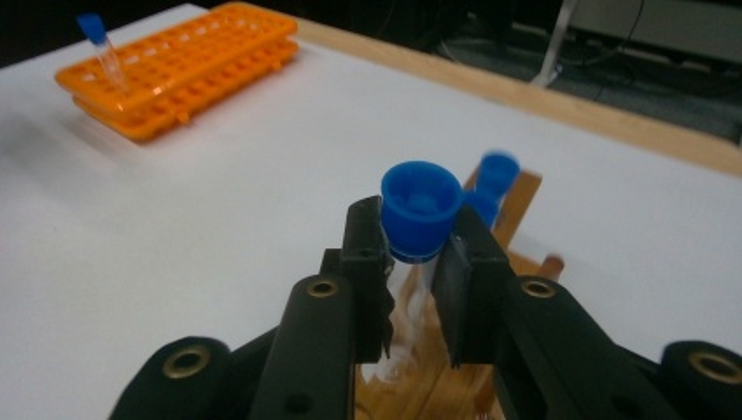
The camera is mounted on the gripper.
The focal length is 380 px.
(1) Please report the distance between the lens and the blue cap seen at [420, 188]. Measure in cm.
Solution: Its depth is about 8.9 cm.
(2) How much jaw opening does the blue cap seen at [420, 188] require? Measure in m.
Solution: 0.016 m or so.
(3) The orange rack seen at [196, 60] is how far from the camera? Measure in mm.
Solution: About 406 mm from the camera.
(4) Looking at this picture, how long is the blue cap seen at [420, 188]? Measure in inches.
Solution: Looks like 0.9 in.
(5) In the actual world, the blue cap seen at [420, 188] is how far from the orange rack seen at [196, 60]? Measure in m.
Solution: It comes to 0.404 m.
